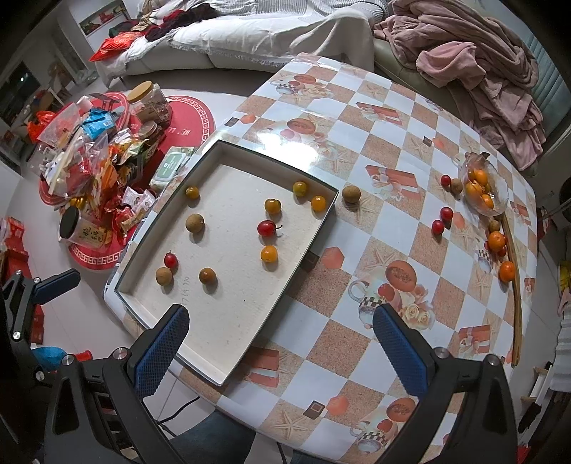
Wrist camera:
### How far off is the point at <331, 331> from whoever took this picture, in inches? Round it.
10

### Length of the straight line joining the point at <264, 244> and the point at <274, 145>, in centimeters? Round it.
18

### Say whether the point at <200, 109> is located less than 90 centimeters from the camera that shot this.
Yes

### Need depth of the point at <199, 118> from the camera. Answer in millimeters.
654

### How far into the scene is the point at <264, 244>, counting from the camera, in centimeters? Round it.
30

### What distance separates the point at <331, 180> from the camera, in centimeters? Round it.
32

